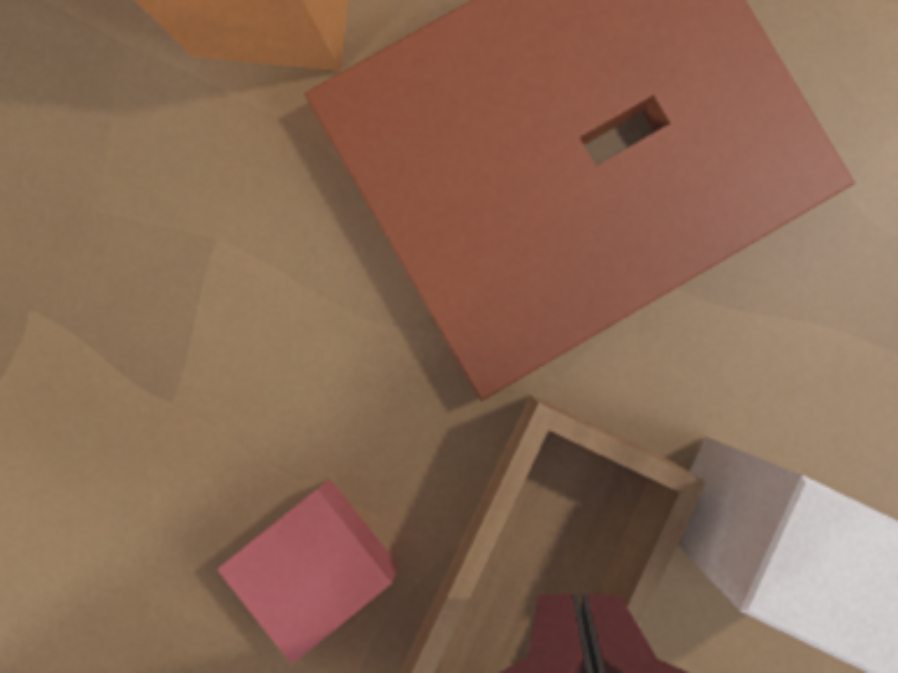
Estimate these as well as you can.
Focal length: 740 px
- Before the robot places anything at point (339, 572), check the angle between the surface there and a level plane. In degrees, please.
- Approx. 0 deg
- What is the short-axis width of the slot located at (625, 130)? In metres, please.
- Approx. 0.008 meters
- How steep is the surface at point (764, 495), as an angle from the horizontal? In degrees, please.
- Approx. 90 deg
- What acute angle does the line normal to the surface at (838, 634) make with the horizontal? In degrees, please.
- Approx. 90 deg
